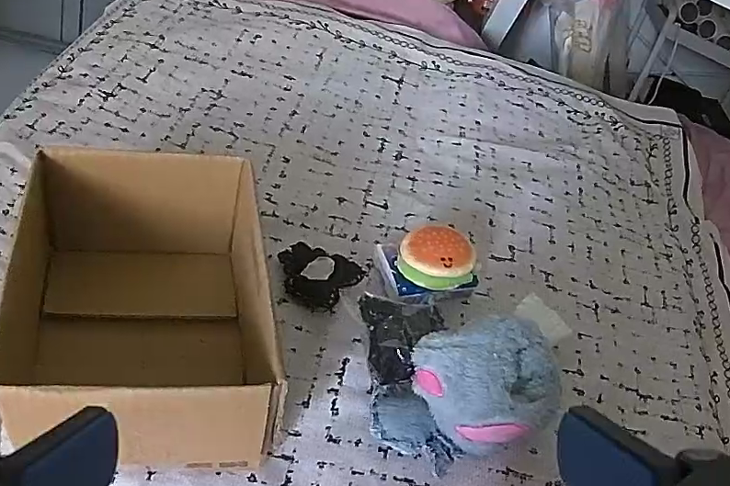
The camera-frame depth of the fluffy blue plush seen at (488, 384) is 40 centimeters.
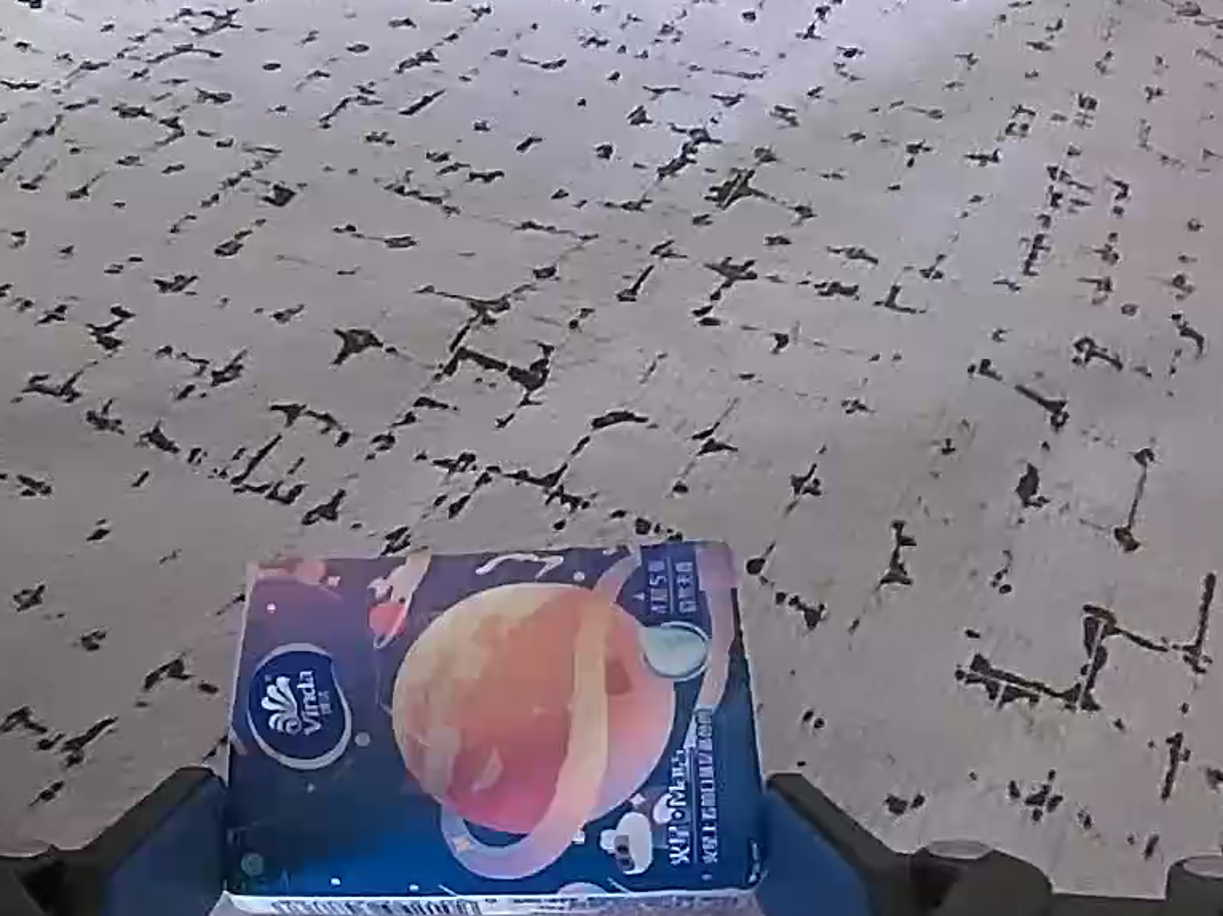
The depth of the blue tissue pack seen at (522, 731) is 14 centimeters.
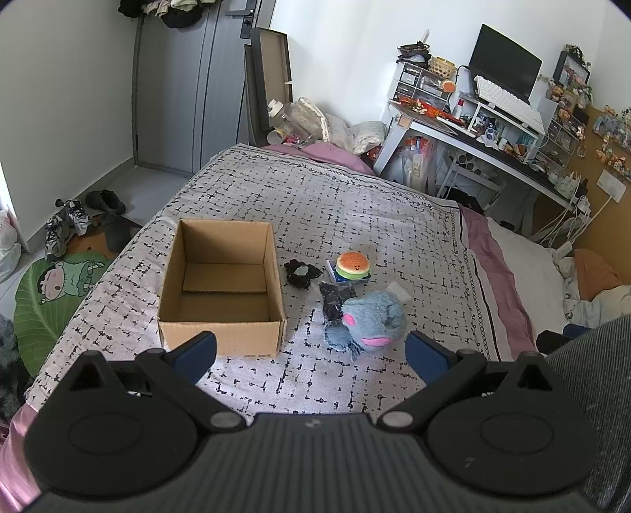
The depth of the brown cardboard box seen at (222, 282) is 48 centimeters.
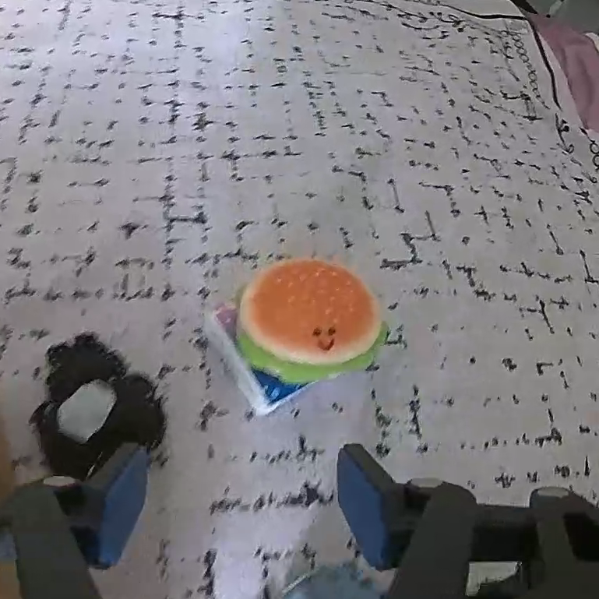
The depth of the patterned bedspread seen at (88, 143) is 35 centimeters.
